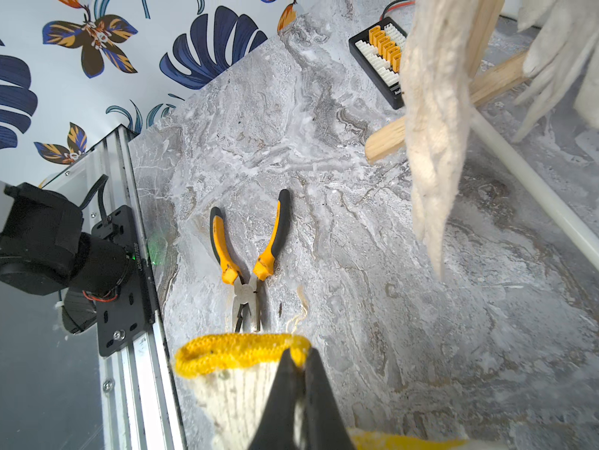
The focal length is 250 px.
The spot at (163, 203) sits 0.396 meters from the camera.
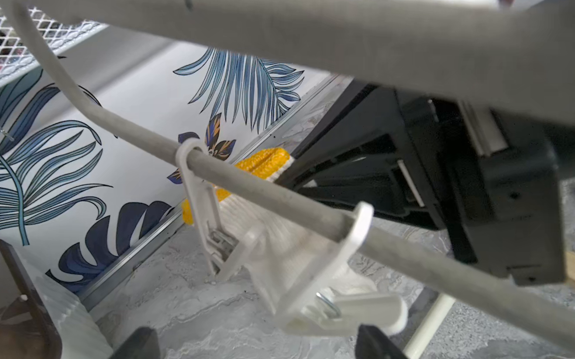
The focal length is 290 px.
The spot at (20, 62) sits 0.143 meters from the camera.
